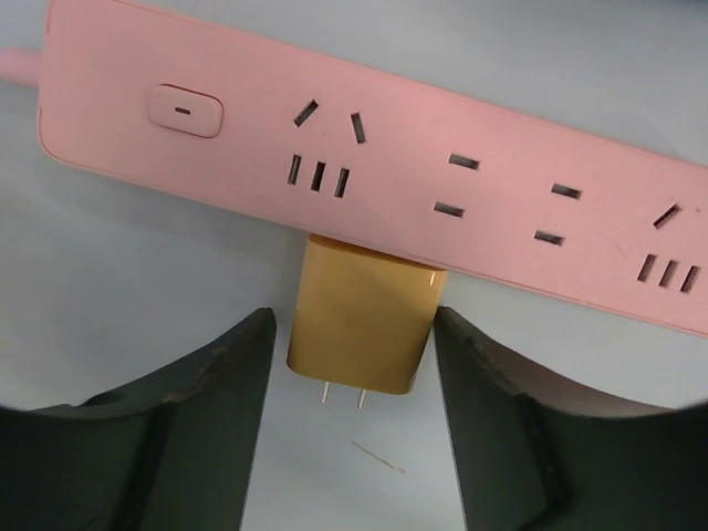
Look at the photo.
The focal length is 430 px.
* **the yellow plug at x=365, y=321 breadth:** 42 mm.
* **3D distance between the yellow plug at x=365, y=321 and the pink power strip at x=465, y=188:** 48 mm.
* **measured depth of the pink power strip at x=465, y=188:** 115 mm.
